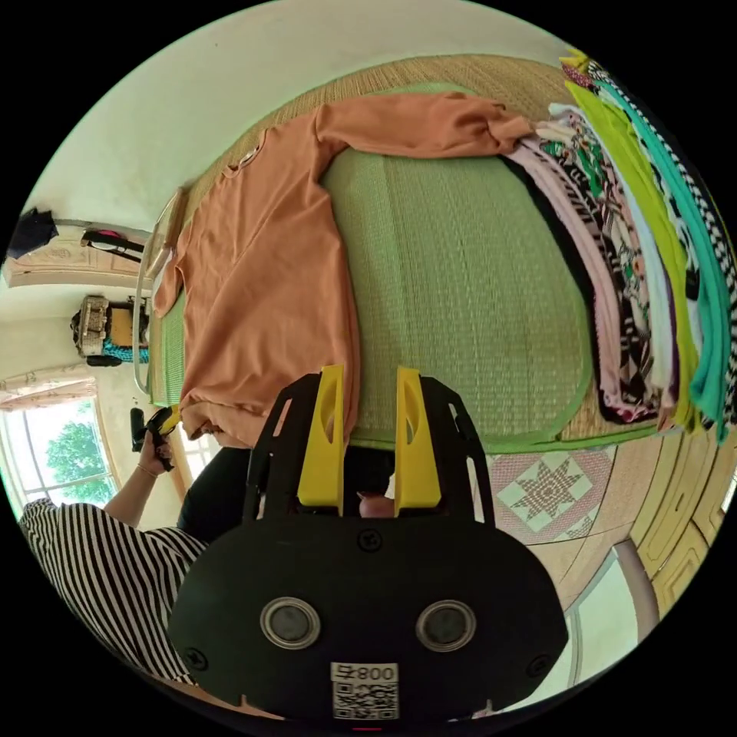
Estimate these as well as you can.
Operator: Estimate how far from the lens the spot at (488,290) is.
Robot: 21.1 cm.
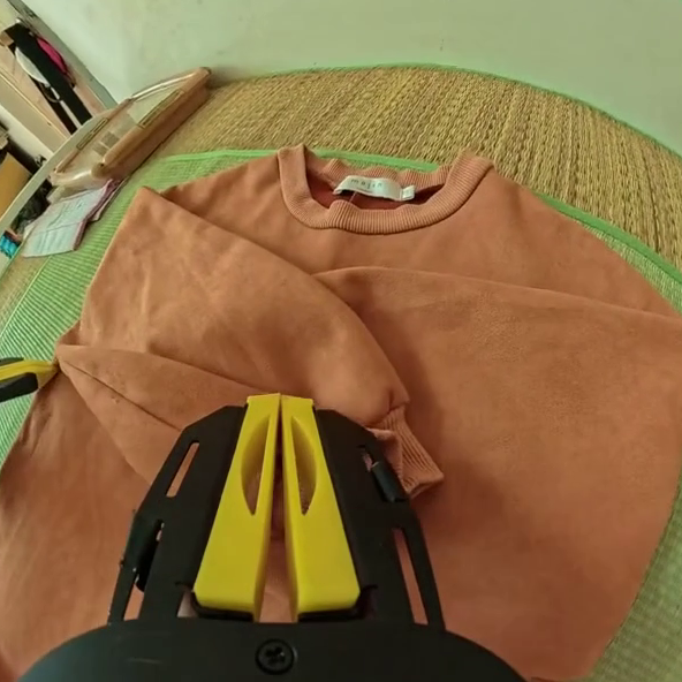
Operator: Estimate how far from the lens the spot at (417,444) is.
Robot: 17.4 cm.
